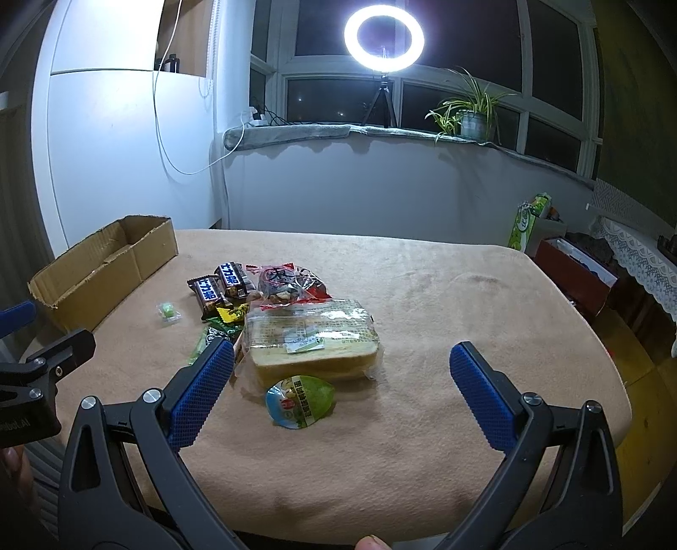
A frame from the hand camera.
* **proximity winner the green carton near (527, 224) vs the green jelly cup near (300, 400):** green jelly cup
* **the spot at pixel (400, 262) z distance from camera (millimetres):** 382
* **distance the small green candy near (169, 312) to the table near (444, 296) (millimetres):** 337
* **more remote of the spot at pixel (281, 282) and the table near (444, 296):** table near (444, 296)
